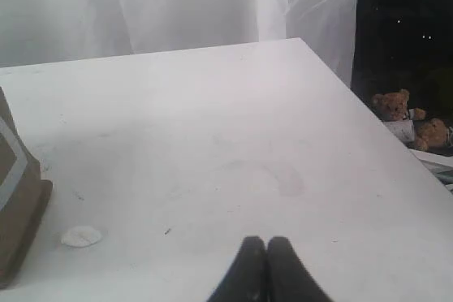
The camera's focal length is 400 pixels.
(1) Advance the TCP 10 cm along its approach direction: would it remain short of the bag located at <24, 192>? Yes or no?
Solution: yes
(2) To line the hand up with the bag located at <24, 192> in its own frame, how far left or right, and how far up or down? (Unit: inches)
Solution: 7.8 in to the left, 2.8 in down
